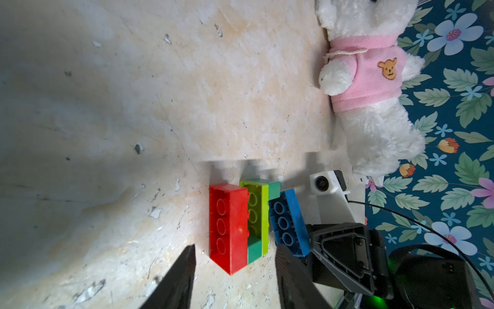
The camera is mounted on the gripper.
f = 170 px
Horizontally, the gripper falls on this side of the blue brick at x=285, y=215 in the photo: left
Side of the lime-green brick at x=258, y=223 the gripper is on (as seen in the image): left
